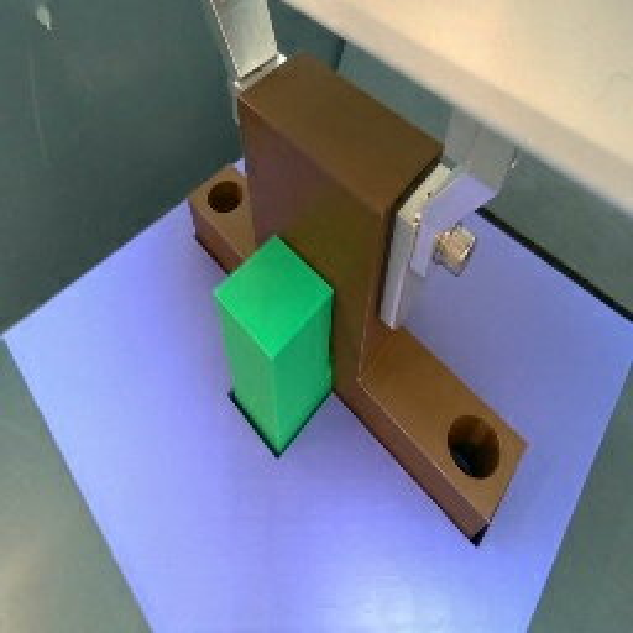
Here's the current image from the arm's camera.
Operator: distance camera the point at (293, 154)
Answer in m. Roughly is fine. Digits only.
Robot: 0.12
Operator: Check the photo: how much farther is the point at (243, 518) than the point at (503, 75), in m? Roughly is fine. Digits only.
Robot: 0.08
Operator: depth of the point at (233, 542)
Answer in m. Roughly is fine. Digits only.
Robot: 0.15
Operator: Say which is more distant from the camera: the point at (384, 265) or the point at (495, 396).
Robot: point at (495, 396)
Operator: Find the depth of the point at (228, 320). Answer in m. Roughly is fine. Digits only.
Robot: 0.14
